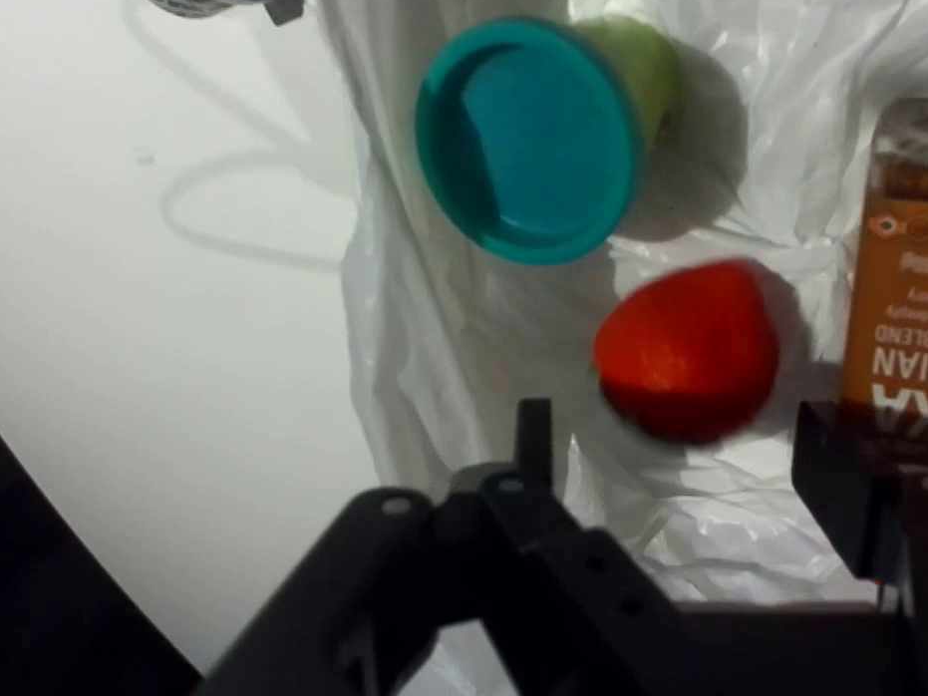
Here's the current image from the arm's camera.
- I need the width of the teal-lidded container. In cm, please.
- ~5.0 cm.
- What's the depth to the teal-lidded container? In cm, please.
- ~15.5 cm.
